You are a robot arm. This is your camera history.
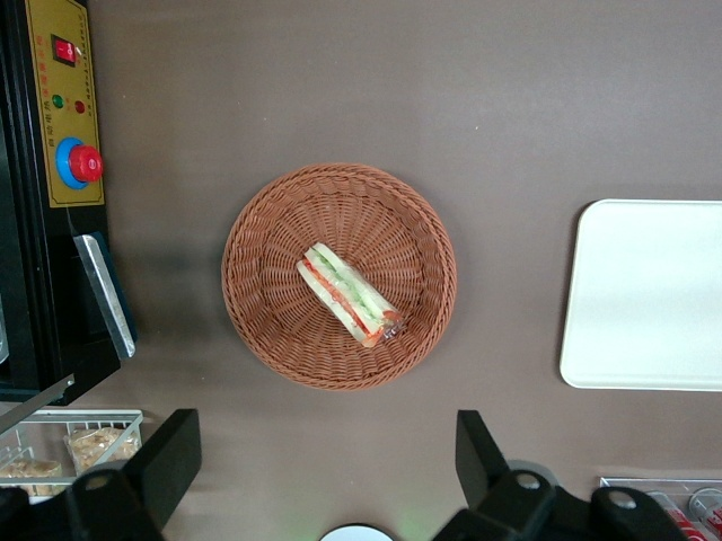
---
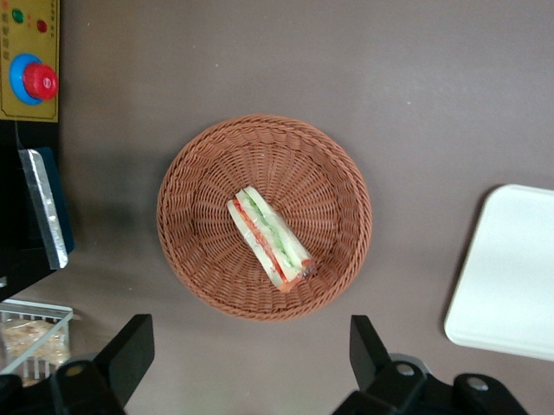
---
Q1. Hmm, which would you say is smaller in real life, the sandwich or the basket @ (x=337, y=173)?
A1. the sandwich

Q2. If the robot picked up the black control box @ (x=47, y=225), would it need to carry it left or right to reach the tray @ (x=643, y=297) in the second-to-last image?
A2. right

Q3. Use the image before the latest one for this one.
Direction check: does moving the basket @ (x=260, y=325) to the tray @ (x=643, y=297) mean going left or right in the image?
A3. right

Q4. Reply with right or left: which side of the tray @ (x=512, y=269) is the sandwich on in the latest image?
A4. left

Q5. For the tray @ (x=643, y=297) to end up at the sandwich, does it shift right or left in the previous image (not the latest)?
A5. left

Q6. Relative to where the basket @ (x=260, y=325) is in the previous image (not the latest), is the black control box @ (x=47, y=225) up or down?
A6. up

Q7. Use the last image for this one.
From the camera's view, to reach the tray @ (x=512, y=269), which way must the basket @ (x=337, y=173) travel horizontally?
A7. right

